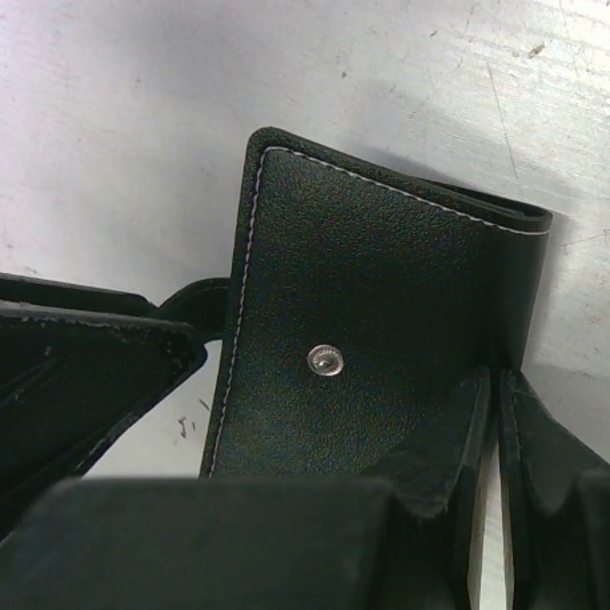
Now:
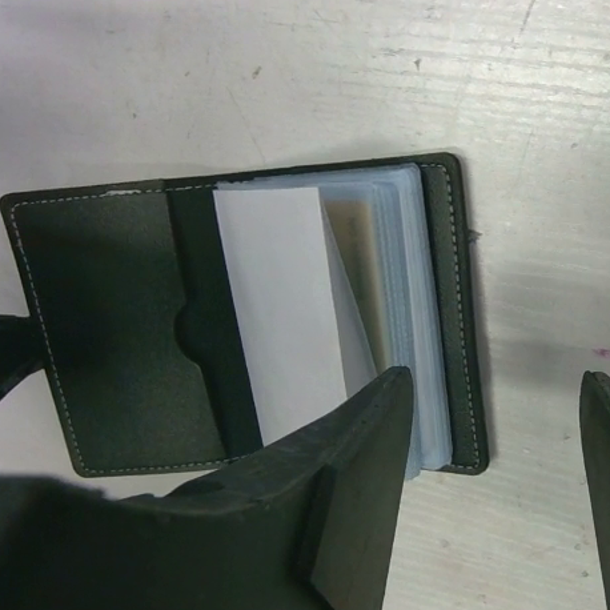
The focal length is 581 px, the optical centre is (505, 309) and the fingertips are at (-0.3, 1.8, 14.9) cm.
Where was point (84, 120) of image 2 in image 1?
[272, 71]
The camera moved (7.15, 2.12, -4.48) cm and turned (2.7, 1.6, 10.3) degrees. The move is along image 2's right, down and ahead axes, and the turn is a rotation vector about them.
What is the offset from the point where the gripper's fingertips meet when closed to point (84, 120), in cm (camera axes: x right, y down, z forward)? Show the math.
In image 1: (272, 71)
Lens distortion: small
Without the rotation = (272, 71) rotated by (-2.7, -1.6, -10.3) degrees = (221, 146)
Disparity in x = 221 − 84 = 137 px
Pixels from centre = 221 − 505 = -284 px
Depth = (focal length × move right − pixels from centre × move ahead) ÷ disparity = (581 × 7.15 − (-284) × (-4.48)) ÷ 137 = (4154.15 − 1272.32) ÷ 137 = 2881.83 ÷ 137 = 21.0 cm
Right of the camera ≈ -15.5 cm
Down from the camera ≈ -6.9 cm
From the fingertips = (right, down, depth) − fingertips = (-15.5, -6.9, 21.0) − (-0.3, 1.8, 14.9) = (-15.2, -8.7, 6.1) cm
Would closing now pinch that exact spot? no
